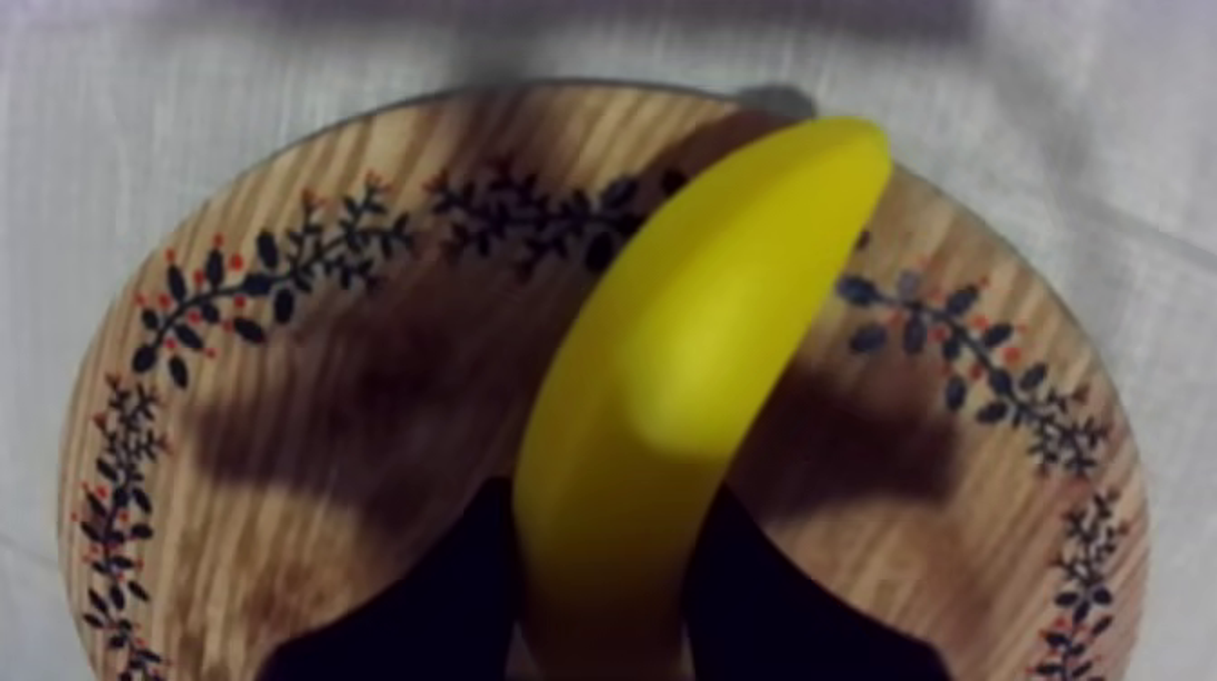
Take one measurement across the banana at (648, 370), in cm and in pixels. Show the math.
Actual size ≈ 2.9 cm
Edge pixels: (568, 335), (753, 417)
Size in the image = √((753 - 568)² + (417 - 335)²) = 202 px
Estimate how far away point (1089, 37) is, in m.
0.118
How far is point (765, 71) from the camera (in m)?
0.123
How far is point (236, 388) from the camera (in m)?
0.133
